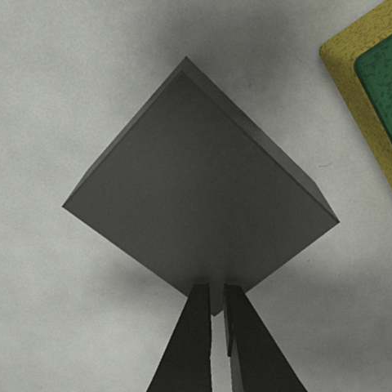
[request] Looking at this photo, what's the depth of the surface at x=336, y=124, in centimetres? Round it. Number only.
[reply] 14
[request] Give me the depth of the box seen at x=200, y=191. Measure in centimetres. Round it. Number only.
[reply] 12
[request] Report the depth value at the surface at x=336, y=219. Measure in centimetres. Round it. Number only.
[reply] 13
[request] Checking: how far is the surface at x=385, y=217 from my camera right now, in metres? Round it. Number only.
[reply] 0.16
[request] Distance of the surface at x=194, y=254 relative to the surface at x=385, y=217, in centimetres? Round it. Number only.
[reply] 9
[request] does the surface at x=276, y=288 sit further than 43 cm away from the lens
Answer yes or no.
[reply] No
